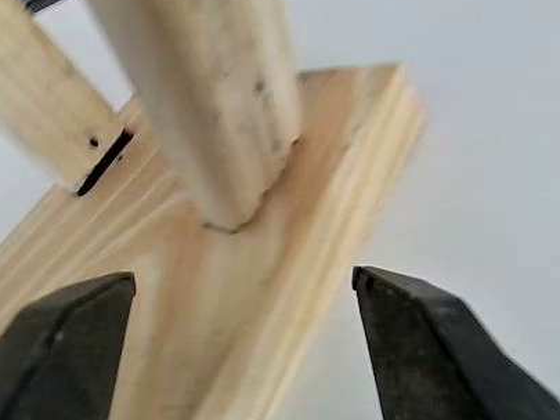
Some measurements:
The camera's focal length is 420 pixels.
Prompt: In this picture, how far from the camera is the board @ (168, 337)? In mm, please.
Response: 121

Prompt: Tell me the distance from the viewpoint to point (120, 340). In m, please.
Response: 0.089

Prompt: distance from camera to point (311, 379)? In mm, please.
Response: 117

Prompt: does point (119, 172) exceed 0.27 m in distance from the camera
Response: No.

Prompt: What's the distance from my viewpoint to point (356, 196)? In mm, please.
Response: 134

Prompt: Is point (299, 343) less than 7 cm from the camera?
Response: No.

